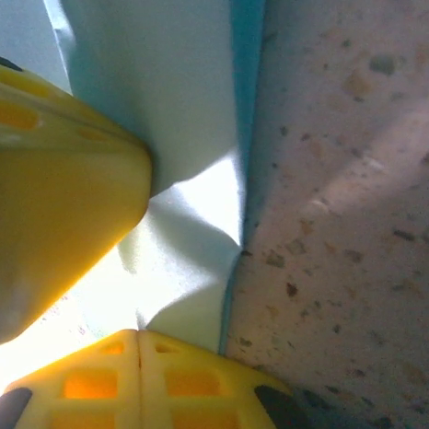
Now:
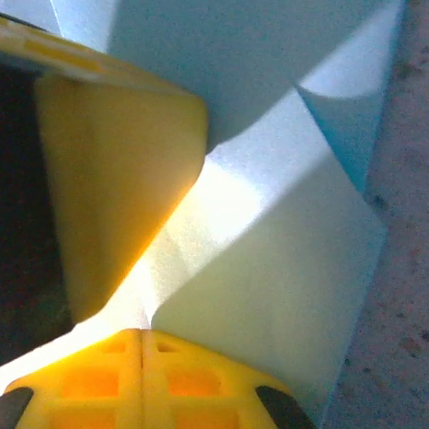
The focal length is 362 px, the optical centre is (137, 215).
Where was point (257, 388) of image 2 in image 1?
on the gripper
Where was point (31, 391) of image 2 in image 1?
on the gripper
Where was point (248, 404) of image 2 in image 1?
on the gripper
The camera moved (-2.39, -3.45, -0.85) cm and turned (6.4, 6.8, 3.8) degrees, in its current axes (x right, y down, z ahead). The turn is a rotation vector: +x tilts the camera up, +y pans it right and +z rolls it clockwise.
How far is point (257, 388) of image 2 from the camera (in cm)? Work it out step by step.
Same point in image 1: it moves with the camera, so can't triangulate
Depth by eye: about 6.3 cm
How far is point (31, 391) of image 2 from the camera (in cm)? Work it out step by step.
Same point in image 1: it moves with the camera, so can't triangulate
Depth by eye: about 6.3 cm
